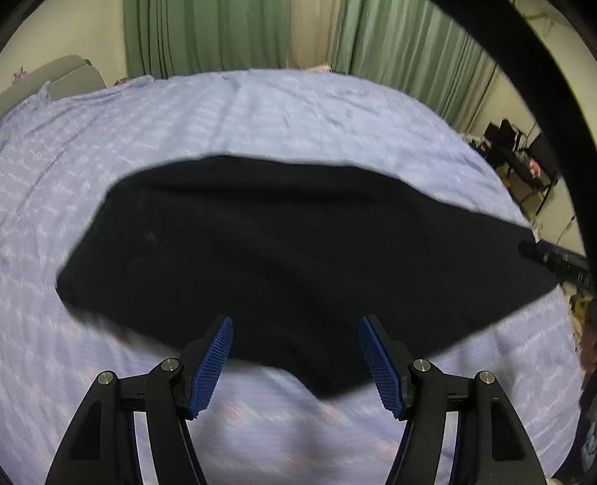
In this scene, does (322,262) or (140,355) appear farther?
(322,262)

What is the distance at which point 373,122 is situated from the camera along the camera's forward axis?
17.86 inches

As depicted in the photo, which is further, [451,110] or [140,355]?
[451,110]

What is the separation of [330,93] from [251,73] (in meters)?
0.313

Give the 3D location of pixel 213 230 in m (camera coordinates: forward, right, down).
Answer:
(0.207, -0.076, -0.012)

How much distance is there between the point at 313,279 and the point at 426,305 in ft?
0.338

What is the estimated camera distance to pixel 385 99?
0.646m

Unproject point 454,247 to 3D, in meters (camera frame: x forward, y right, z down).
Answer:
(0.237, 0.179, 0.003)

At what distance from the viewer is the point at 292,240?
21.0cm

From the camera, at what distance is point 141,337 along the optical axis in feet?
0.458

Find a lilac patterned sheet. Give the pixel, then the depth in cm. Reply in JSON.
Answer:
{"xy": [259, 108], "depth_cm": 41.6}

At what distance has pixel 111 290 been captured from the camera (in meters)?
0.156

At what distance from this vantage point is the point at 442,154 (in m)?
0.422

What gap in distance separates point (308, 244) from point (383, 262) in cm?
6.9

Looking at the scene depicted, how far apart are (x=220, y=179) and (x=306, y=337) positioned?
0.185m

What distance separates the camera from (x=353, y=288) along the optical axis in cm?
18.8

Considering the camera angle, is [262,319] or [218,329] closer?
[218,329]

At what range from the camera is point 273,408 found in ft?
0.412
